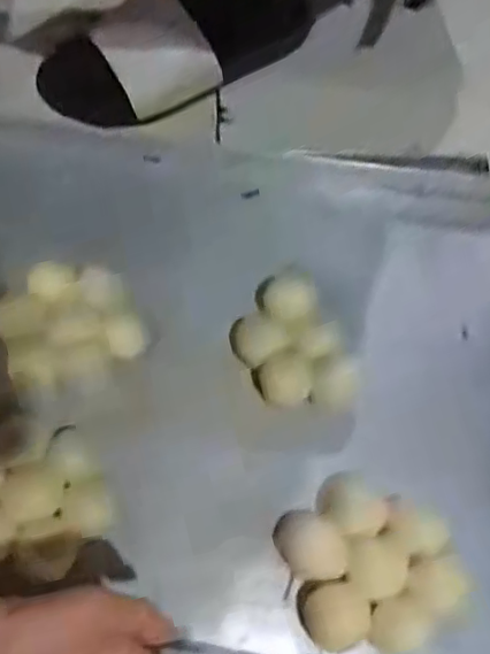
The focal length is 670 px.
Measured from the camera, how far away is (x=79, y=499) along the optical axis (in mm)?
456

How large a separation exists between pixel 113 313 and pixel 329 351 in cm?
17.2

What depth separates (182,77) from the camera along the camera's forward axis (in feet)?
2.457

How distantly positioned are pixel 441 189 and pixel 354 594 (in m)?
0.365

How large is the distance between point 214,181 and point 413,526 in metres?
0.359

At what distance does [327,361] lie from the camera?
55.0 cm

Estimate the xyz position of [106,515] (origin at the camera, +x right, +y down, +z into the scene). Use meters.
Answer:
(-0.100, 0.137, 0.458)

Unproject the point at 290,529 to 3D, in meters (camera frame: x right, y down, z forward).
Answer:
(0.031, 0.148, 0.479)

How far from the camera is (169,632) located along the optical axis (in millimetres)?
339

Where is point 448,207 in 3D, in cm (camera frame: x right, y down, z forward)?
(16.1, -9.0, 64.8)

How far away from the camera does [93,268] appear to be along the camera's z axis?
1.757ft

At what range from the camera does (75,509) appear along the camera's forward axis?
452 mm

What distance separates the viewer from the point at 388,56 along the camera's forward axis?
75.1 centimetres

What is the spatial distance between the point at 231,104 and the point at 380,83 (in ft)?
0.473

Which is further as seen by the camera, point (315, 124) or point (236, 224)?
point (315, 124)

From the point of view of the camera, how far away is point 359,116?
30.66 inches

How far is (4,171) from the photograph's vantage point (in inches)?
25.12

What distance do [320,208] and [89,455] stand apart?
309 mm

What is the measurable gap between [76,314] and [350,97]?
39.2cm
